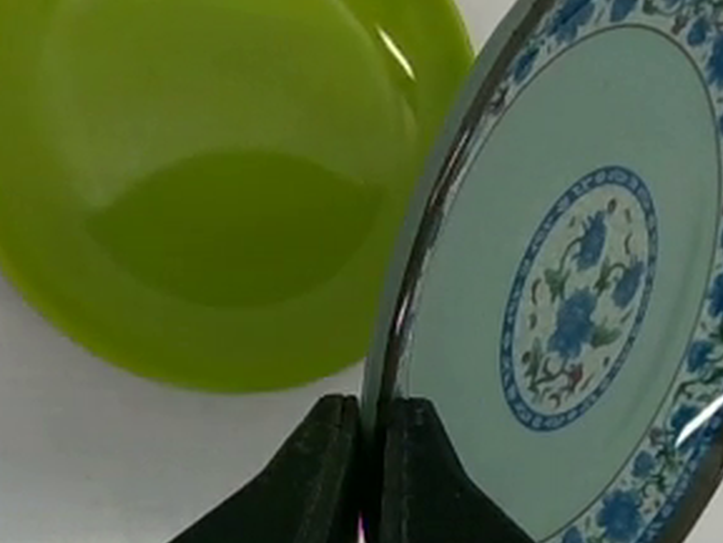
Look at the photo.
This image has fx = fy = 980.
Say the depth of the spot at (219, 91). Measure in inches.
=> 11.2 inches.
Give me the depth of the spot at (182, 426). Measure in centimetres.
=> 29.2 centimetres.
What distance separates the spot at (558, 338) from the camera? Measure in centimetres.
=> 17.9 centimetres.
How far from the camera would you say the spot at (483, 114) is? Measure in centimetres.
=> 13.4 centimetres.
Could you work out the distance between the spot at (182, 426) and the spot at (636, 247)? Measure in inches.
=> 6.2 inches.
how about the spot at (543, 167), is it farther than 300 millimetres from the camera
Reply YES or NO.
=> NO.
